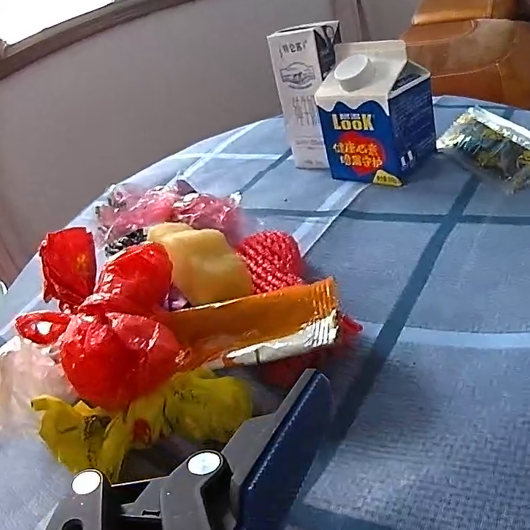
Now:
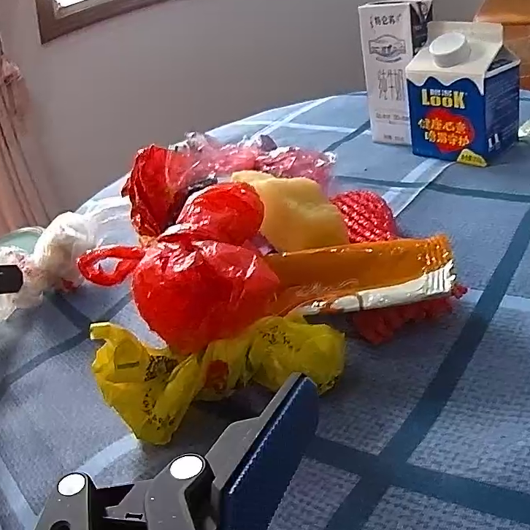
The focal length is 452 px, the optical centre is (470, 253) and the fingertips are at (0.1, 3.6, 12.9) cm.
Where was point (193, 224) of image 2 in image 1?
[106, 293]
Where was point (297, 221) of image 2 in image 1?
[203, 275]
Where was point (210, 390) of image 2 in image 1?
[139, 443]
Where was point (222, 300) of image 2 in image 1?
[134, 368]
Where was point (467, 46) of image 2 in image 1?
[371, 67]
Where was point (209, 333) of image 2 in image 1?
[128, 396]
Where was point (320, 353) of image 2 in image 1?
[225, 405]
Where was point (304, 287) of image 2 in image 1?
[213, 339]
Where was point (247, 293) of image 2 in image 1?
[153, 361]
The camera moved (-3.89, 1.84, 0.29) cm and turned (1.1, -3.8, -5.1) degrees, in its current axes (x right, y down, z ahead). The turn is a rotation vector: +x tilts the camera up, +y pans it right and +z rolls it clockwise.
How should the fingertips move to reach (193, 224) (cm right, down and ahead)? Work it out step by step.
Match in image 1: (106, 293)
Lens distortion: too large to triangulate
Depth ≈ 15.6 cm
Right of the camera ≈ -11.1 cm
Down from the camera ≈ -1.2 cm
From the fingertips = (right, down, depth) − fingertips = (-11.1, -1.2, 15.6) − (0.1, 3.6, 12.9) = (-11.2, -4.8, 2.7) cm
Between the fingers? no
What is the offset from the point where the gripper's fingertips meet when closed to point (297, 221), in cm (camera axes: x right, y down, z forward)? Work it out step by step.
Match in image 1: (203, 275)
Lens distortion: too large to triangulate
Depth ≈ 20.2 cm
Right of the camera ≈ -8.2 cm
Down from the camera ≈ -1.5 cm
From the fingertips = (right, down, depth) − fingertips = (-8.2, -1.5, 20.2) − (0.1, 3.6, 12.9) = (-8.3, -5.1, 7.3) cm
Between the fingers? no
